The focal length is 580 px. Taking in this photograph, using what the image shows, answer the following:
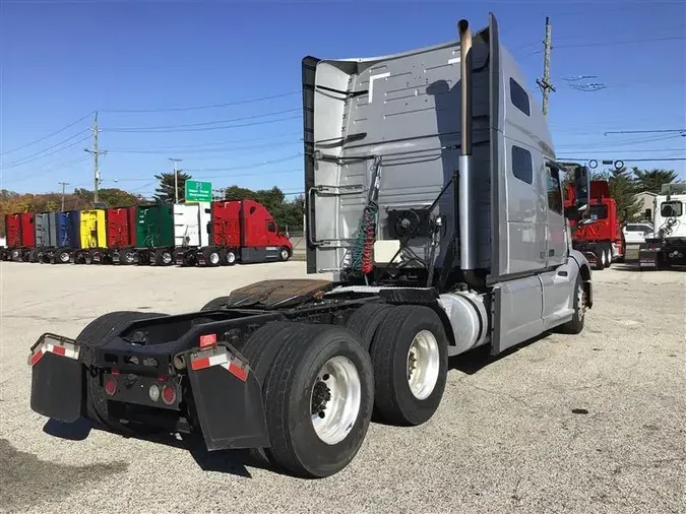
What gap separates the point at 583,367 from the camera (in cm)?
689

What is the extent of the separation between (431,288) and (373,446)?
66.4 inches

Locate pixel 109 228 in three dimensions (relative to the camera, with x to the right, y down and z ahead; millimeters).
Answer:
(-14561, -1804, 36031)

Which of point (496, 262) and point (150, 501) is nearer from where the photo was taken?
point (150, 501)

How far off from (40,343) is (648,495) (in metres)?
4.21

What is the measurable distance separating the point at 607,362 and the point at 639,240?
41557 millimetres

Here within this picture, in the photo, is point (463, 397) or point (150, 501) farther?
point (463, 397)

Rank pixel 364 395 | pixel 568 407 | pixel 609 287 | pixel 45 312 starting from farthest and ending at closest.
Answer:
pixel 609 287, pixel 45 312, pixel 568 407, pixel 364 395

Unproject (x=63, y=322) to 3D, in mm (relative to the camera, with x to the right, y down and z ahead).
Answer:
(-5413, 1270, 11203)

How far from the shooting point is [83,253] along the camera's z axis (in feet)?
124

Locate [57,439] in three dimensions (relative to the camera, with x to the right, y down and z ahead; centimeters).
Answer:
(-236, 151, 477)

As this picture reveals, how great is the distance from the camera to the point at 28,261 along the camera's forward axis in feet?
137

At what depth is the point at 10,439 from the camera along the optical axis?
4785 mm

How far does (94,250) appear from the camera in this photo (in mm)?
37031

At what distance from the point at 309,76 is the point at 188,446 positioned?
459 centimetres

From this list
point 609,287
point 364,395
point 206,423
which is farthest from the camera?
point 609,287

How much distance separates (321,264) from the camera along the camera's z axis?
7512 millimetres

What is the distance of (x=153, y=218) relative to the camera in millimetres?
33562

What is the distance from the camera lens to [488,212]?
632cm

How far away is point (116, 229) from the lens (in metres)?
35.6

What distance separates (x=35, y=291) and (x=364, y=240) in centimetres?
1535

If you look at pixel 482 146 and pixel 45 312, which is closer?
pixel 482 146

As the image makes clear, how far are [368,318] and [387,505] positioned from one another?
1724mm
